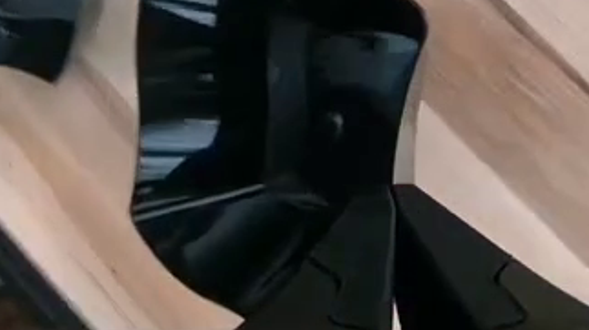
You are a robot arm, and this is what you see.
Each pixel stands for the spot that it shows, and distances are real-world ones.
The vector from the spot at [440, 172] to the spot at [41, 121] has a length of seventeen centimetres.
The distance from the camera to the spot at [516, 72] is nineteen centimetres.
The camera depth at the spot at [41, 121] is twenty-seven centimetres.
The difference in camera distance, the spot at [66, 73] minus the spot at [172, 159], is eleven centimetres.
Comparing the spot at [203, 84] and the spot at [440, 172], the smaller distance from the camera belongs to the spot at [203, 84].
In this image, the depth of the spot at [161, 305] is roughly twenty-seven centimetres.
